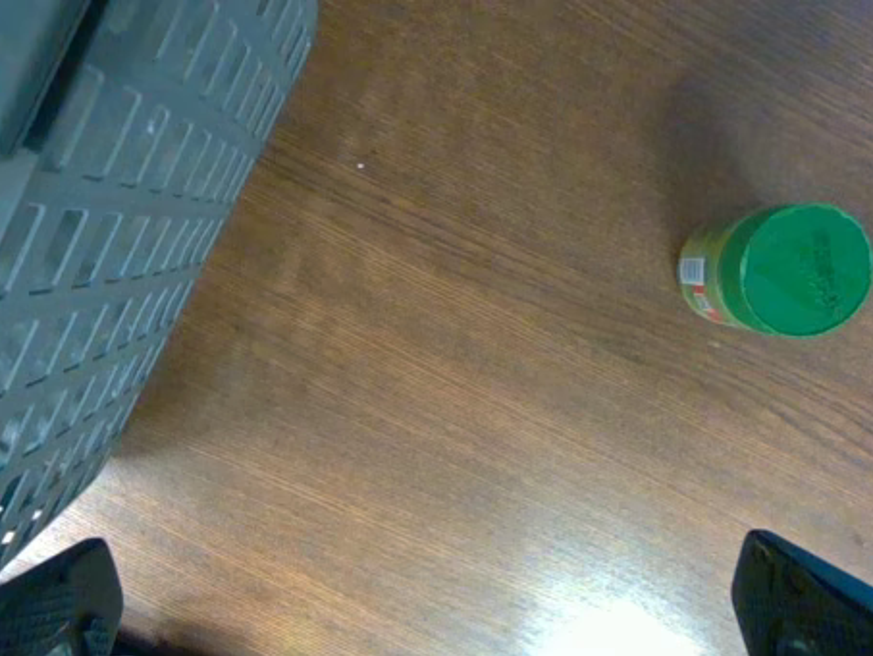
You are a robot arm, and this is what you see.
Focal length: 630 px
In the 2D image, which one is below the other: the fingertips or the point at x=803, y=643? the point at x=803, y=643
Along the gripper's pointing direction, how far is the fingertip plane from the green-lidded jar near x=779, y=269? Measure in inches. 8.7 in
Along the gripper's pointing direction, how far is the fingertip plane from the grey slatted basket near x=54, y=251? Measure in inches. 4.2 in
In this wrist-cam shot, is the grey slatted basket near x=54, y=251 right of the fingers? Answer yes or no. no
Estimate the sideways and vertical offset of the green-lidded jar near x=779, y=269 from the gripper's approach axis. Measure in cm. right by 16.9 cm; down by 2.6 cm
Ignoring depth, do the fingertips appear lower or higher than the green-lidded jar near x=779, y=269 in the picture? lower
